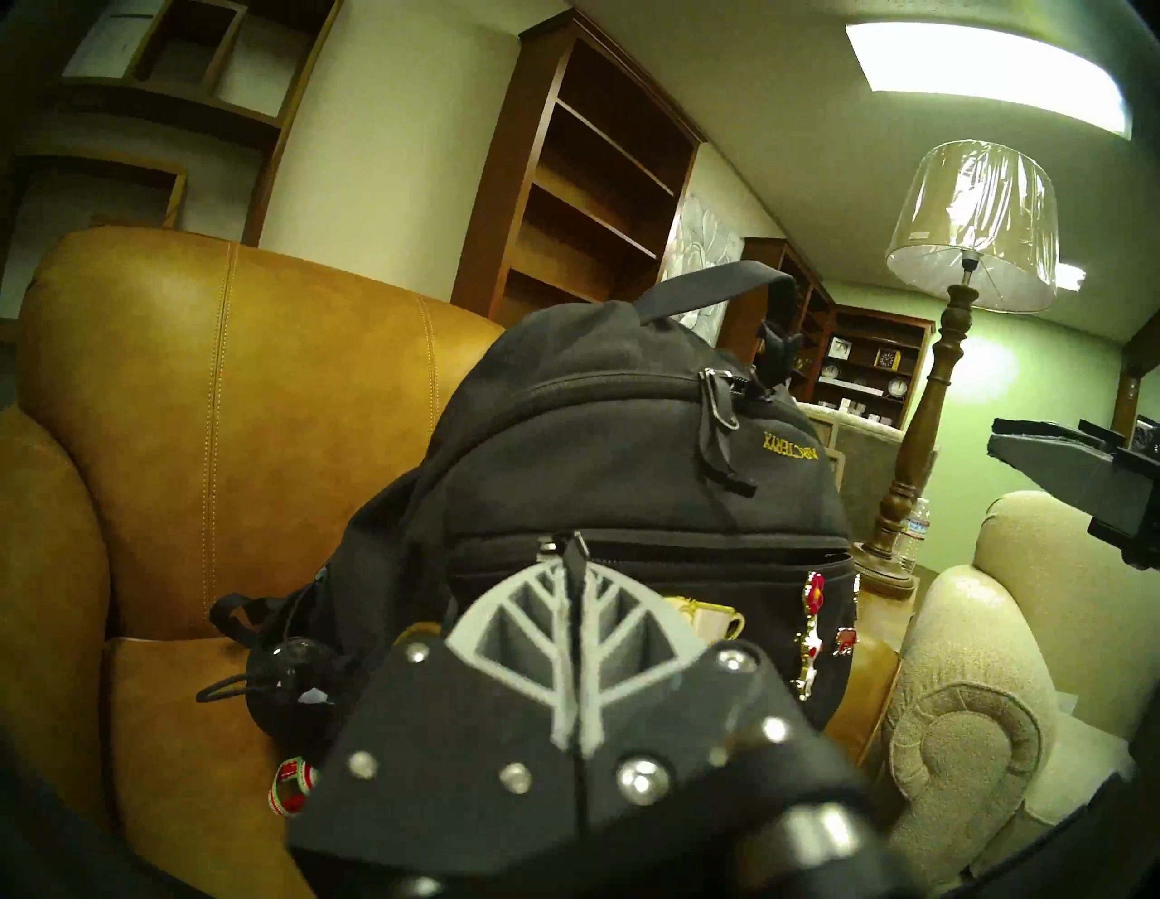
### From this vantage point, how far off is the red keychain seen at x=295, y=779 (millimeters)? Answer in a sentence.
I'd say 155 mm.

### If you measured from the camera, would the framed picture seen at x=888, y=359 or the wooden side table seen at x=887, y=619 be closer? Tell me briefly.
Closer: the wooden side table

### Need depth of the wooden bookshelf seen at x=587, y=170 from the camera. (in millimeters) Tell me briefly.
Roughly 1965 mm from the viewpoint.

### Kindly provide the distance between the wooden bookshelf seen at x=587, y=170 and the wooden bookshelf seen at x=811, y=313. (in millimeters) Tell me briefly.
Estimated: 2792 mm.

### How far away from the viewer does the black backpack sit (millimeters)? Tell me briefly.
160 mm or so.

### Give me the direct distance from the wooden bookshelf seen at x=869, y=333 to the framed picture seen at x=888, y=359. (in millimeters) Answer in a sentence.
I get 307 mm.

